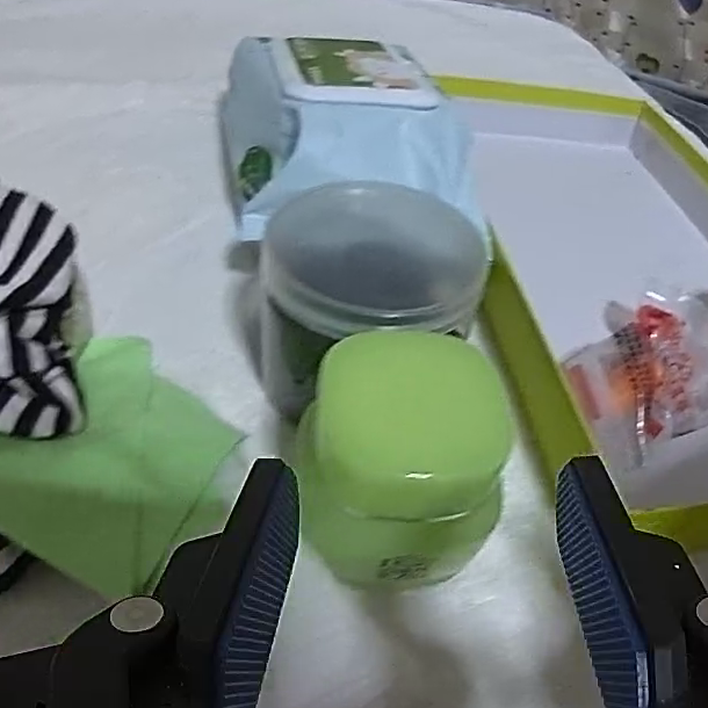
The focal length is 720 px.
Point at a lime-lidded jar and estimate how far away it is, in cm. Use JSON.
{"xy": [402, 447], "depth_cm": 15.9}
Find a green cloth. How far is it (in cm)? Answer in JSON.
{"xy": [106, 499], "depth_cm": 16.2}
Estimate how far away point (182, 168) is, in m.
0.333
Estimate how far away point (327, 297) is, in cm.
19.3
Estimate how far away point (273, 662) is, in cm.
16.5
